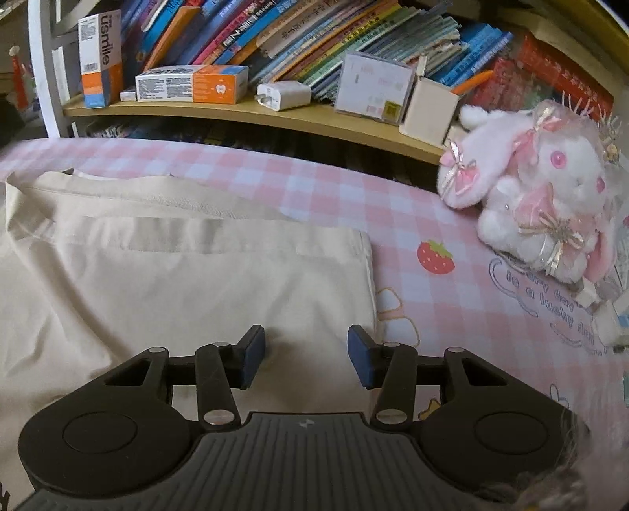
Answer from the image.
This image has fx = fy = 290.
Need depth of the cream garment at [177, 283] from the camera. Answer in a sentence. Answer: I'd estimate 161 mm.
Which sits in front relative to the camera, pixel [149, 263] or pixel [99, 200]? Answer in a sentence. Answer: The closer one is pixel [149, 263].
So which is further, pixel [355, 14] or pixel [142, 271]? Answer in a sentence. Answer: Pixel [355, 14] is farther.
I want to know how far pixel [408, 277] is from the camera. Answer in a sentence. Answer: It's 216 mm away.
Measure the straight-line distance from the cream garment at [177, 283] to pixel [142, 271]. Answer in a sentence. Answer: I get 26 mm.
